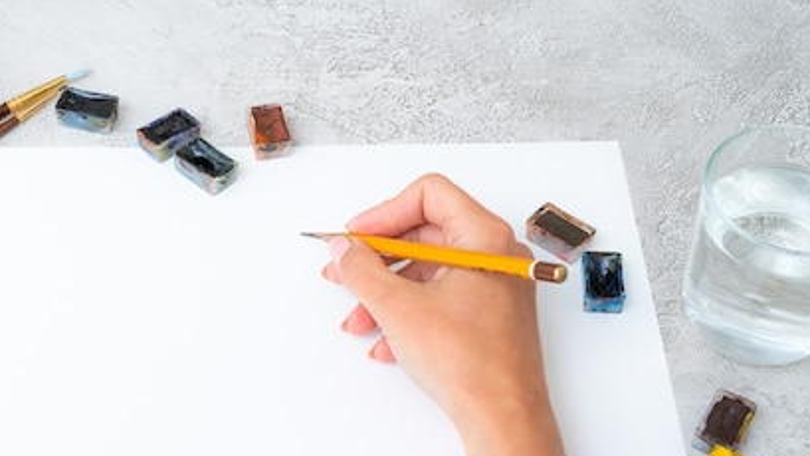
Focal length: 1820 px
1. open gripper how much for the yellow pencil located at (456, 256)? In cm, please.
0.8 centimeters
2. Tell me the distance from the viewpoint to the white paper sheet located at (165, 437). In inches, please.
31.4 inches
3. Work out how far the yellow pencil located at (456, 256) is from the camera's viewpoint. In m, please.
0.801 meters
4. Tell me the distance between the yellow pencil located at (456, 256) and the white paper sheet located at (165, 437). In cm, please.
15.1 centimeters
